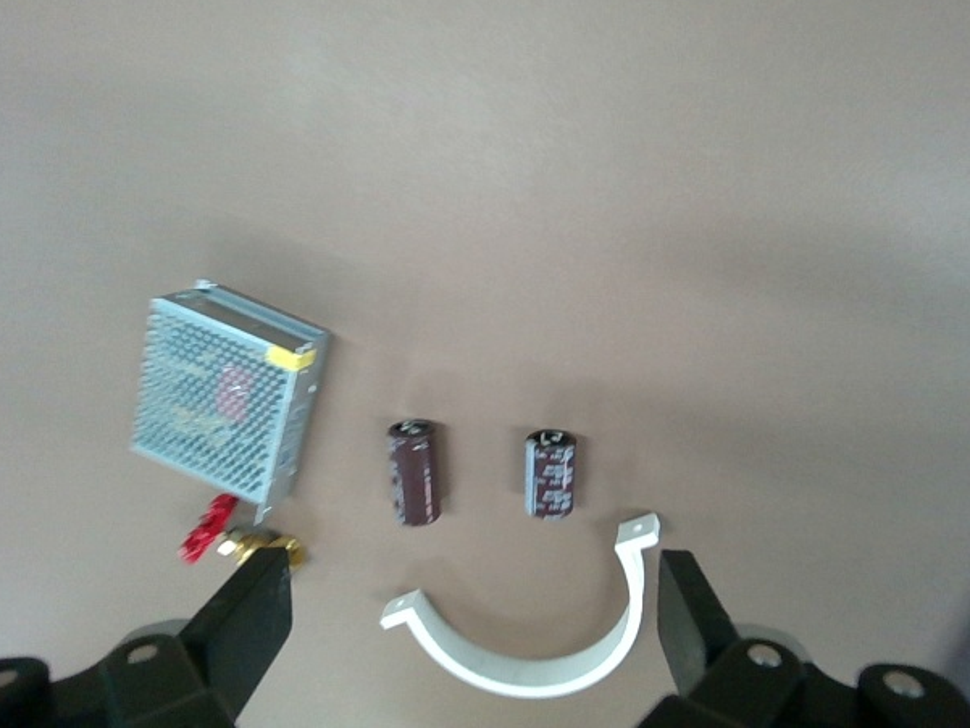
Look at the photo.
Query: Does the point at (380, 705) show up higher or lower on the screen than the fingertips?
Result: lower
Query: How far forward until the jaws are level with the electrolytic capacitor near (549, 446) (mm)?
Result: about 200mm
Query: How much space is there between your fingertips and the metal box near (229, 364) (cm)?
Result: about 27.5cm
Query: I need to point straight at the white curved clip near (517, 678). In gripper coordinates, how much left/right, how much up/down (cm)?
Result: right by 1.2cm / down by 18.3cm
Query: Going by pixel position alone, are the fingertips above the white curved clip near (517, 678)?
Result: yes
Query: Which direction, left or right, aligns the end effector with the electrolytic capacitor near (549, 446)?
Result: right
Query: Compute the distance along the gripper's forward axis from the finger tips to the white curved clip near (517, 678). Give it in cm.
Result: about 24.1cm
